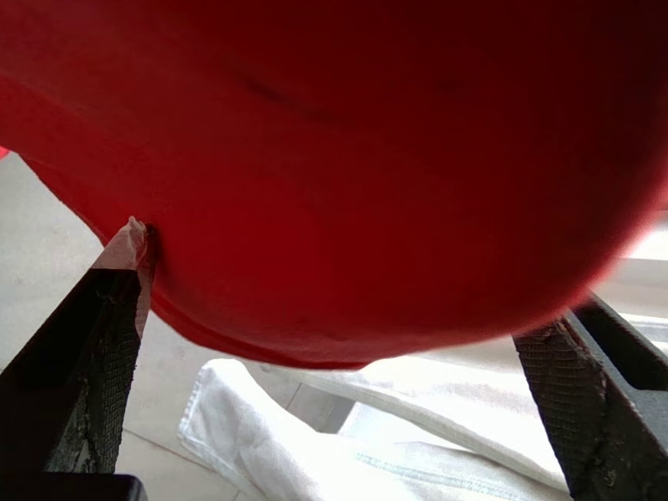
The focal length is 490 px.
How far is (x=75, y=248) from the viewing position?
107.0cm

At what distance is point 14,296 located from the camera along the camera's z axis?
1.012 meters

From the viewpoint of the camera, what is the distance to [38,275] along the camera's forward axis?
3.389ft

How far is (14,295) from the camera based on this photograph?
1.012 metres

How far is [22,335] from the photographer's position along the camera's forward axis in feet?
3.343

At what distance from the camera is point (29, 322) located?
1025mm

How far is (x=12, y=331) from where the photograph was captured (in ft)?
3.334
